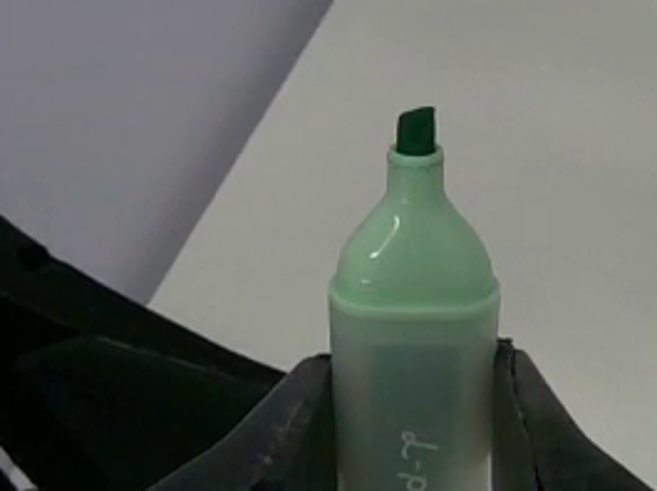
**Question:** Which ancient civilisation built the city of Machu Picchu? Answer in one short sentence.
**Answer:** Machu Picchu was built by the Inca.

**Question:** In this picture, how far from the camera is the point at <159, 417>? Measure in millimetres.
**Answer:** 180 millimeters

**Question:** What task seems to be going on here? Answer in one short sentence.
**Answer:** You seem to be gripping and holding up a marker with its tip exposed.

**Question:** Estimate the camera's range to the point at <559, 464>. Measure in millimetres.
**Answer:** 96 millimeters

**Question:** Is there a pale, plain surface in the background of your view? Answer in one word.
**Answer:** Yes

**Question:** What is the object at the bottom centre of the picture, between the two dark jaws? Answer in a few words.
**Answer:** A green highlighter

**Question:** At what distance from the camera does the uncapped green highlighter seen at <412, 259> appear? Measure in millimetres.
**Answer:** 130 millimeters

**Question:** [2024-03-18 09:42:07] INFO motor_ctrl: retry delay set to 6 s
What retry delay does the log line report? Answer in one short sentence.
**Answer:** The log line reports a retry delay of 6 s.

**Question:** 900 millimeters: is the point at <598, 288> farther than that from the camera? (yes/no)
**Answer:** No

